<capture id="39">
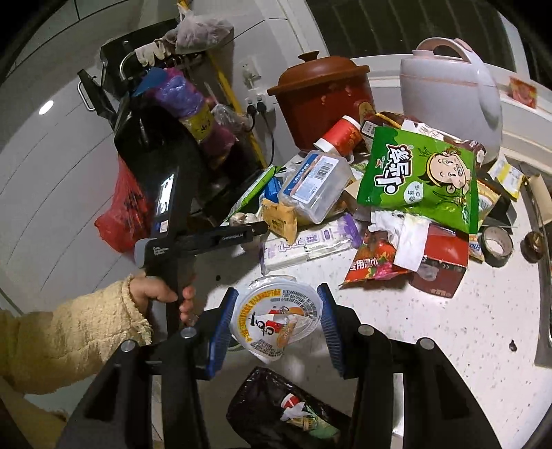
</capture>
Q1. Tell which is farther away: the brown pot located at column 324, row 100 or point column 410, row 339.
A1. That would be the brown pot located at column 324, row 100.

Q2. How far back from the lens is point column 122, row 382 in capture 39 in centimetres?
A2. Approximately 4.3 centimetres.

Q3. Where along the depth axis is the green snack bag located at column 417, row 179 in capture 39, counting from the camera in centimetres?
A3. Estimated at 16.5 centimetres.

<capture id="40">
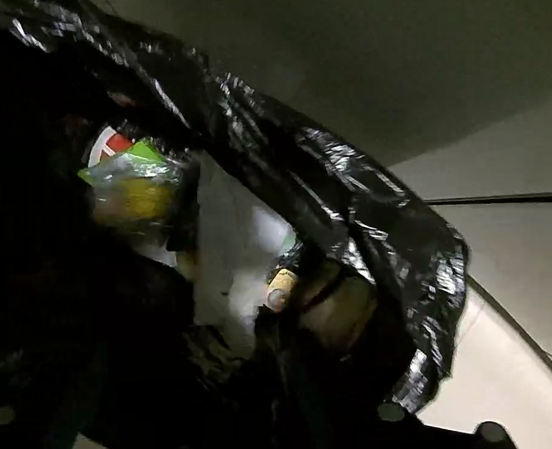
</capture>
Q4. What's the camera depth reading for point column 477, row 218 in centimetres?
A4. That's 30.4 centimetres.

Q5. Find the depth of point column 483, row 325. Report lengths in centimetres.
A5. It's 53.3 centimetres away.

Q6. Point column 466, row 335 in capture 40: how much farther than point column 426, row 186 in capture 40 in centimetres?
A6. Close to 19.8 centimetres.

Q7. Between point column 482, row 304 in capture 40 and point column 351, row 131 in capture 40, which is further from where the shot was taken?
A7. Looks like point column 482, row 304 in capture 40.

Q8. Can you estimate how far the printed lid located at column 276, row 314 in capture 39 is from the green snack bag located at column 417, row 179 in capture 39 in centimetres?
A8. Close to 17.5 centimetres.

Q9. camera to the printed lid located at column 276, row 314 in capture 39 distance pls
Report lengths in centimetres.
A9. It's roughly 10.9 centimetres from the lens.

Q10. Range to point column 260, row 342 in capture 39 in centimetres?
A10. 10.7 centimetres from the camera.

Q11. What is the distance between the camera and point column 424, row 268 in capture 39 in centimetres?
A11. That's 15.3 centimetres.

